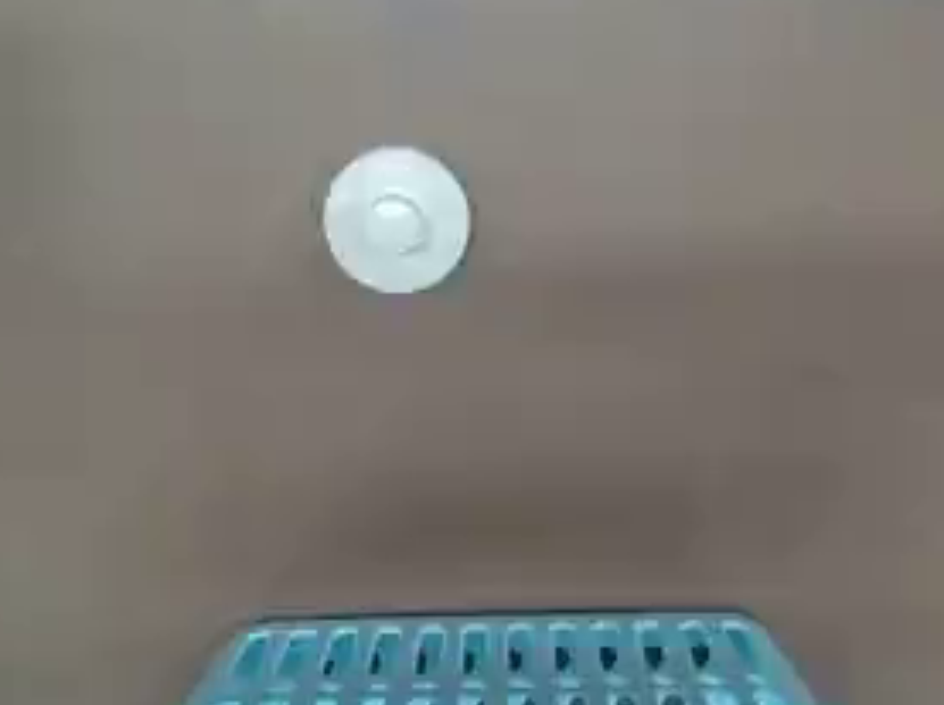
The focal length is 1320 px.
Prompt: How far does the camera sit from the metal lid?
(A) 24.5 centimetres
(B) 118.0 centimetres
(C) 53.8 centimetres
(D) 258.9 centimetres
Response: (C)

Prompt: Would you mind estimating how wide the metal lid is?
(A) 0.6 centimetres
(B) 2.8 centimetres
(C) 1.3 centimetres
(D) 6.2 centimetres
Response: (D)

